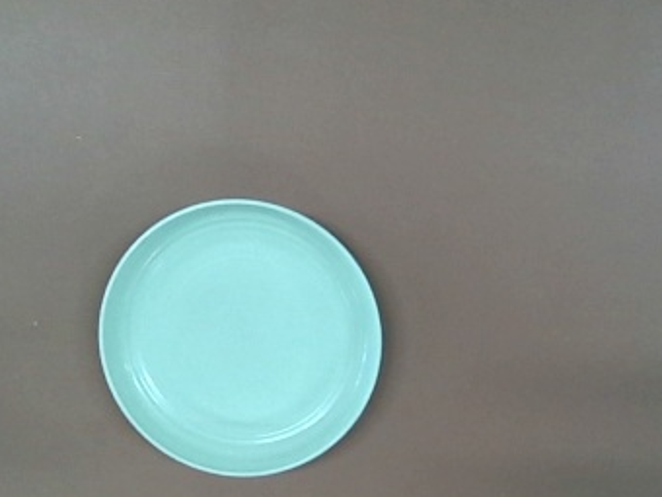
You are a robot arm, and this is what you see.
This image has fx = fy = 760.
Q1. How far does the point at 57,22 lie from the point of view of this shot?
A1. It's 53.3 centimetres away.

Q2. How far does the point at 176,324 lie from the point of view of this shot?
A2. It's 54.1 centimetres away.

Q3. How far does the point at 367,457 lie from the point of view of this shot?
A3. It's 55.1 centimetres away.

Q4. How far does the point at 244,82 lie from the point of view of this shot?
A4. It's 53.1 centimetres away.

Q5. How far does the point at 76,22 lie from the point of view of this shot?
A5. It's 53.2 centimetres away.

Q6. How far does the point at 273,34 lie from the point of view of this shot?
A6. It's 52.7 centimetres away.

